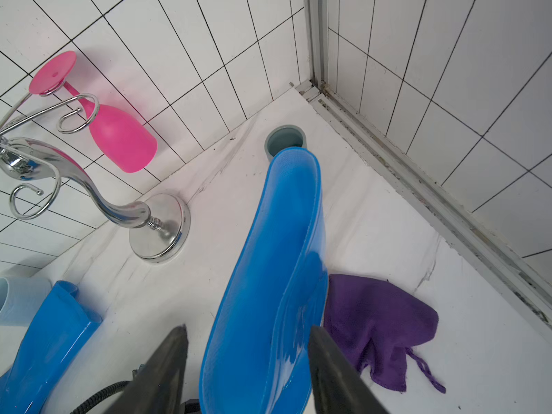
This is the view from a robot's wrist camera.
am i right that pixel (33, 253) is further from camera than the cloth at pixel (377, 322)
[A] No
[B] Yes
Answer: B
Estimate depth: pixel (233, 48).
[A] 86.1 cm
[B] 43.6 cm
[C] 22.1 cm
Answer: B
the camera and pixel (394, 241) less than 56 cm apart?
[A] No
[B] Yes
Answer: B
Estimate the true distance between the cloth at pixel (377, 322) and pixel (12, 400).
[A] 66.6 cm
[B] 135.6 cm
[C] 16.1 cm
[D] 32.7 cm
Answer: A
